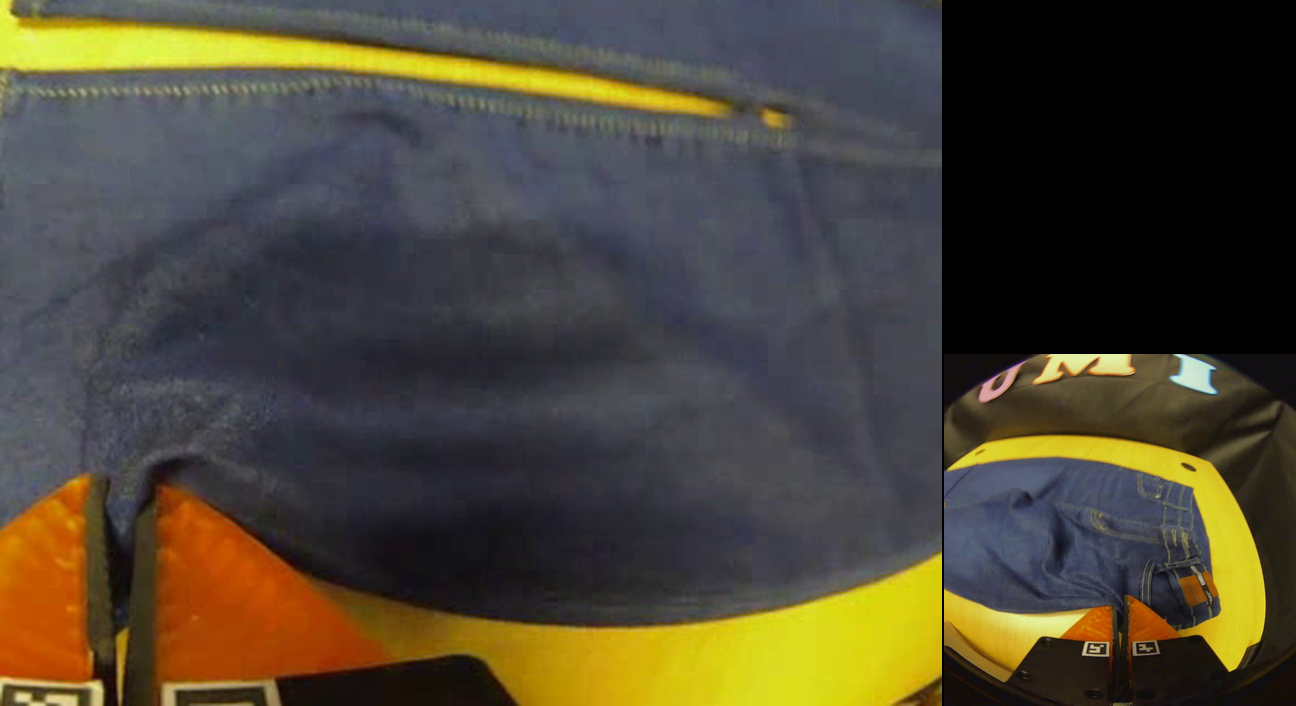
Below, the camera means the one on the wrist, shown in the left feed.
A string stretched from the spot at pixel <547, 380> to the spot at pixel <557, 215> would measure 53 mm.
A string stretched from the spot at pixel <343, 538> to the spot at pixel <660, 185> would measure 147 mm.
A string stretched from the spot at pixel <356, 6> to the spot at pixel <14, 542> would measure 213 mm.
Measured from the camera, the farther of the spot at pixel <343, 538> and the spot at pixel <14, 542> is the spot at pixel <343, 538>.
In terms of distance to the camera, between the spot at pixel <660, 185> and the spot at pixel <547, 380> the larger belongs to the spot at pixel <660, 185>.
The range from the camera to the spot at pixel <356, 6> is 213 mm.
